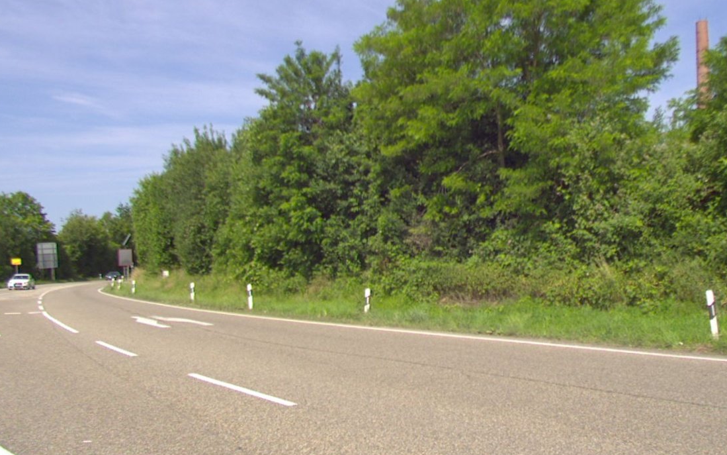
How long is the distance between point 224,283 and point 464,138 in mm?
19256

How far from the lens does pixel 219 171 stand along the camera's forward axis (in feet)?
123

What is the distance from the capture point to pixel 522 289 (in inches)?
704

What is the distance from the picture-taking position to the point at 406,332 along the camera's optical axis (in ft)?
52.7

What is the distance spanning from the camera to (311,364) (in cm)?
1088

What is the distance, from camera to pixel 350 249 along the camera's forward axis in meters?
25.1

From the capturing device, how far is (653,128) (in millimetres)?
20449

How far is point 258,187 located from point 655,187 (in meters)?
19.4

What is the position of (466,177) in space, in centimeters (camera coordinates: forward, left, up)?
(2094, -331, 156)

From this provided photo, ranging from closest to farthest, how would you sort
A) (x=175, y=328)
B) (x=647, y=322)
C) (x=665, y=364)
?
(x=665, y=364), (x=647, y=322), (x=175, y=328)

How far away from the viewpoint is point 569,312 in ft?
50.5

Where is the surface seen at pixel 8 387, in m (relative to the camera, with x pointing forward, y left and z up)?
(9.16, 4.74, -2.09)

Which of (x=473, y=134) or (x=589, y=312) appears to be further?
(x=473, y=134)

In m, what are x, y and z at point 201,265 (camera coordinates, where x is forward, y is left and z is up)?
(43.16, 10.33, -2.39)

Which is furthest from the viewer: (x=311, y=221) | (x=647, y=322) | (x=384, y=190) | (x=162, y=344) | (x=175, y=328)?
(x=311, y=221)

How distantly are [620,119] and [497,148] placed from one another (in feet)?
16.6

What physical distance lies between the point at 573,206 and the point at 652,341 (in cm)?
716

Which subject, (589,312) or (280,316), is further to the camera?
(280,316)

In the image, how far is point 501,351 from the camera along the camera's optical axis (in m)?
11.9

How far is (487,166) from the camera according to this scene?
21.1m

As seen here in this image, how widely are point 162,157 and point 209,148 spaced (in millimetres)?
4476

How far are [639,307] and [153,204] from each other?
43.3 m
